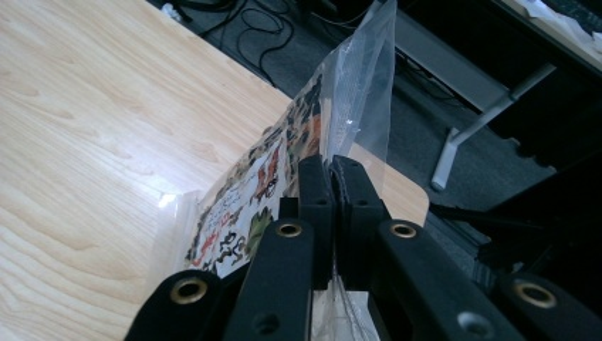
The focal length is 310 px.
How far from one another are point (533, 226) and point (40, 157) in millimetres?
1311

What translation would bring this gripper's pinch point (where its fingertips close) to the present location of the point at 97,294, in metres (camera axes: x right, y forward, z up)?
(-0.196, 0.170, -0.108)

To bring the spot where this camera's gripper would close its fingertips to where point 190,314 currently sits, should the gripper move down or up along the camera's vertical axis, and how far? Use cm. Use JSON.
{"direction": "down", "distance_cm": 1.8}

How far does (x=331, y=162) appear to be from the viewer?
113mm

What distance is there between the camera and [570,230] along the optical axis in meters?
0.96

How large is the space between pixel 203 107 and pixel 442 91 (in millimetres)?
1719

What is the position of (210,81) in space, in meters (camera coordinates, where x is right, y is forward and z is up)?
(-0.134, 0.459, 0.132)

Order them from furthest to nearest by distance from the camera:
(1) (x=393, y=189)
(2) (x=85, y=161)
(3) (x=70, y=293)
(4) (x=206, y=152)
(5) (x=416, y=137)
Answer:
(5) (x=416, y=137)
(1) (x=393, y=189)
(4) (x=206, y=152)
(2) (x=85, y=161)
(3) (x=70, y=293)

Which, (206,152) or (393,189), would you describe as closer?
(206,152)

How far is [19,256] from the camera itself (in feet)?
0.91

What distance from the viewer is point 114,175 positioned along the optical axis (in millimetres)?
342

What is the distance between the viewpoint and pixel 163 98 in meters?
0.42

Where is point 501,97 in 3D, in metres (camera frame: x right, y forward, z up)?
(0.882, 1.341, 0.319)

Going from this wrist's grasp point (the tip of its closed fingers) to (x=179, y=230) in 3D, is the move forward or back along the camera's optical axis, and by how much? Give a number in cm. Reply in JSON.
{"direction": "forward", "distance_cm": 22.4}

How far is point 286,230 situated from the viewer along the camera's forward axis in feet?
0.24

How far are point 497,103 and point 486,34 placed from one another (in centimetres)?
29.5

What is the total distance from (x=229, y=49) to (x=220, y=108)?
105.5 centimetres

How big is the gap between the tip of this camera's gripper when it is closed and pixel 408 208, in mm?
386

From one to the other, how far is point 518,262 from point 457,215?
26.1 centimetres

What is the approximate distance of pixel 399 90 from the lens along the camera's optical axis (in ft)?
5.46

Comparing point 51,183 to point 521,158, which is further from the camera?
point 521,158

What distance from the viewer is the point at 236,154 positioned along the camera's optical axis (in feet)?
1.35

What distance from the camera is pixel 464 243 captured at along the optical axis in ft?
4.09

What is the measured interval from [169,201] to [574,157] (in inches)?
80.92

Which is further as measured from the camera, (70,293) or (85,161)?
(85,161)

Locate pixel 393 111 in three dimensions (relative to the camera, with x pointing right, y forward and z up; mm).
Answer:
(472, 1556, 296)

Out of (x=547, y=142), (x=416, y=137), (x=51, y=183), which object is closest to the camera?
(x=51, y=183)
